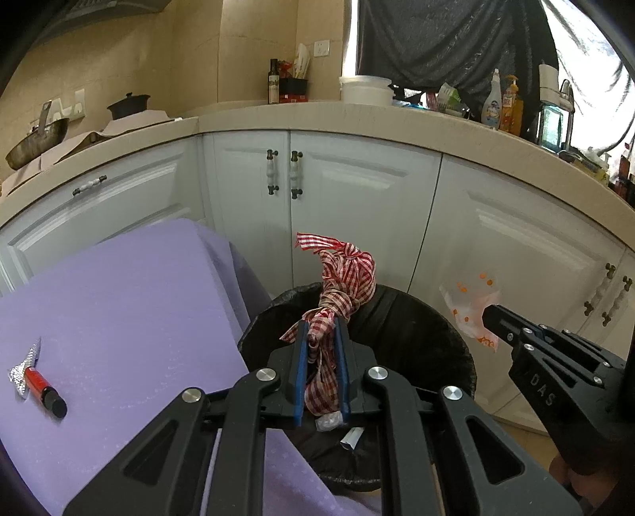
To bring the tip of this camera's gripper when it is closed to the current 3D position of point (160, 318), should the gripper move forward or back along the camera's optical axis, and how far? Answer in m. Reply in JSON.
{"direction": "forward", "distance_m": 0.052}

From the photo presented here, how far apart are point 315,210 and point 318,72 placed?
806 mm

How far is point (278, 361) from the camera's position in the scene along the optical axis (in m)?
0.088

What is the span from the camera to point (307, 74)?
2.862 feet

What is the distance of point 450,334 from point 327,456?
0.723 feet

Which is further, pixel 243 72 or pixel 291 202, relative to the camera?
pixel 243 72

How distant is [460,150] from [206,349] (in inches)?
16.34

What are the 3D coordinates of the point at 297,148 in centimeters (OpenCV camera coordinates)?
(-5.3, -26.6, 50.3)

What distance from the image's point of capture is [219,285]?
0.806 ft

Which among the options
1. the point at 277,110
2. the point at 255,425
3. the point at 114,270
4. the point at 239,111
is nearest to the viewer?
the point at 255,425

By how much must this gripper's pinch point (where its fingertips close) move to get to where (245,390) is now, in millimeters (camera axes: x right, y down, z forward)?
(-24, 4, -64)

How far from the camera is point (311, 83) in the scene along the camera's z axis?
2.931ft

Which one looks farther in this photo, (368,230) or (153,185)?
(153,185)

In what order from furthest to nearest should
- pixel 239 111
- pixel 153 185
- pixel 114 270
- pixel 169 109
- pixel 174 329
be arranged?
pixel 169 109 → pixel 153 185 → pixel 239 111 → pixel 114 270 → pixel 174 329

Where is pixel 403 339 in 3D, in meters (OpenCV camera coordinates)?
(0.120, 0.107, 0.333)

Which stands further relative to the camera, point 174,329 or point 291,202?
point 291,202

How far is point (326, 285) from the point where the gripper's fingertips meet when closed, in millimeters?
26

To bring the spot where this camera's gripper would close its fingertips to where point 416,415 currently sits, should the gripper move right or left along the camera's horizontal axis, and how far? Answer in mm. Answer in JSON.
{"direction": "right", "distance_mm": 27}

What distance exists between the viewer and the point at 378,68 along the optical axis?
75.6cm

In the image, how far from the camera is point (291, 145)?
0.508 metres

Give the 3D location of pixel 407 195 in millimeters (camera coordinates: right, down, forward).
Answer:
(162, -132, 421)

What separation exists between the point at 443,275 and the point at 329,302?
0.405 m

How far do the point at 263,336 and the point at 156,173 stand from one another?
65.7 cm

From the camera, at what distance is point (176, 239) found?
298 mm

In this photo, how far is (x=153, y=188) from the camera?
60.4 cm

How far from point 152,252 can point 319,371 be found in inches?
11.24

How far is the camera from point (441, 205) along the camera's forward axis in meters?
0.390
